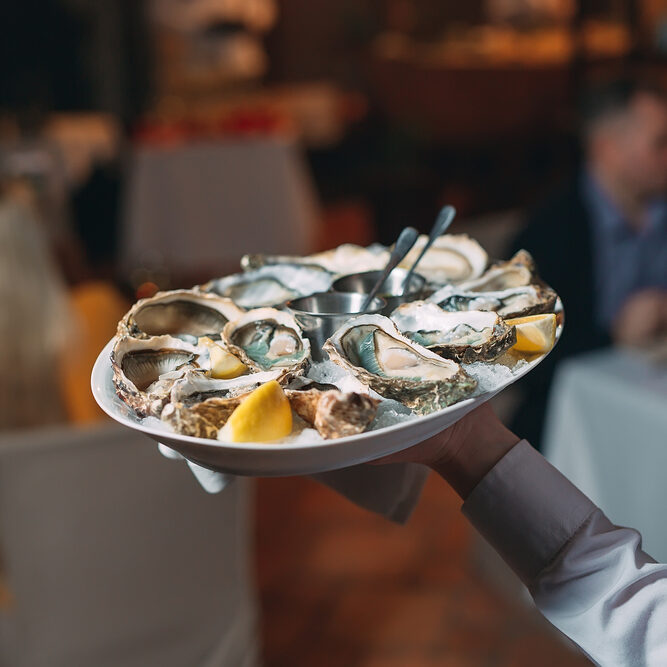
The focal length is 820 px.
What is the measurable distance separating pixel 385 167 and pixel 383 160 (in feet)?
0.35

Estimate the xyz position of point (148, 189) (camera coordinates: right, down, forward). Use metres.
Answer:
(-0.85, -0.66, 3.77)

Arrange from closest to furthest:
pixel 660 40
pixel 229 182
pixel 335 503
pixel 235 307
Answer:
pixel 235 307
pixel 335 503
pixel 229 182
pixel 660 40

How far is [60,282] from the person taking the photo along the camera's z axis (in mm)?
1771

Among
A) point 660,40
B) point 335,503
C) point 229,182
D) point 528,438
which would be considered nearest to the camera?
point 528,438

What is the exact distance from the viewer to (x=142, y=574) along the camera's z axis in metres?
1.32

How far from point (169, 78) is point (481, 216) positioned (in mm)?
3354

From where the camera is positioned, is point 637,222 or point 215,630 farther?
point 637,222

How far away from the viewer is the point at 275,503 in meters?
2.48

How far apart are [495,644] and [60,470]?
1097 mm

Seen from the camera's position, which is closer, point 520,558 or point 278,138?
point 520,558

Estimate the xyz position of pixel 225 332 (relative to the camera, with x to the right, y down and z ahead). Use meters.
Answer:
(-0.08, 0.00, 0.63)

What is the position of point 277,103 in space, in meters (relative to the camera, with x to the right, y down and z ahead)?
(-0.43, -1.76, 6.27)

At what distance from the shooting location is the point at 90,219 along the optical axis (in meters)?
5.00

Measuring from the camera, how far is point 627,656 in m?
0.64

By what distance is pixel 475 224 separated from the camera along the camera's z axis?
2.37 metres

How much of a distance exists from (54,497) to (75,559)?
11 cm

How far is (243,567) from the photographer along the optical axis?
4.87ft

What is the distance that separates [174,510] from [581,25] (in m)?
5.49

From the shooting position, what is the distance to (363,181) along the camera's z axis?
5512 millimetres

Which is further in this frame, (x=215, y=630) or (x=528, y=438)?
(x=528, y=438)

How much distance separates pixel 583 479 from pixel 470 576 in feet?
1.92

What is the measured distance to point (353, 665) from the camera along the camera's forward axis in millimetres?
1793
